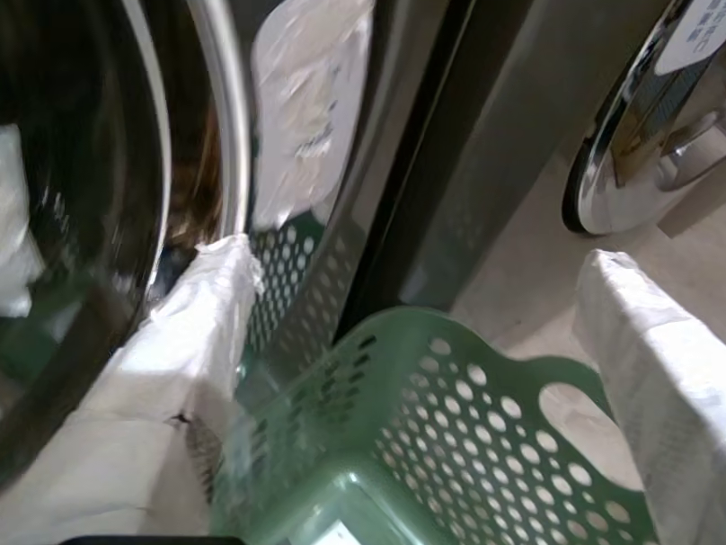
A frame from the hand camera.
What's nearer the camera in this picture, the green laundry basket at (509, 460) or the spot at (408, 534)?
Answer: The green laundry basket at (509, 460).
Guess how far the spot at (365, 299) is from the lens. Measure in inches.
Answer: Roughly 18.1 inches.
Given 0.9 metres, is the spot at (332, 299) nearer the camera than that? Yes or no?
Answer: Yes.
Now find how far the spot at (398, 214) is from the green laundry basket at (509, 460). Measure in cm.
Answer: Roughly 25.8 centimetres.
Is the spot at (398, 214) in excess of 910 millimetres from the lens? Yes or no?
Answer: No.
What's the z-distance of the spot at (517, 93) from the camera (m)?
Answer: Roughly 0.303 metres.
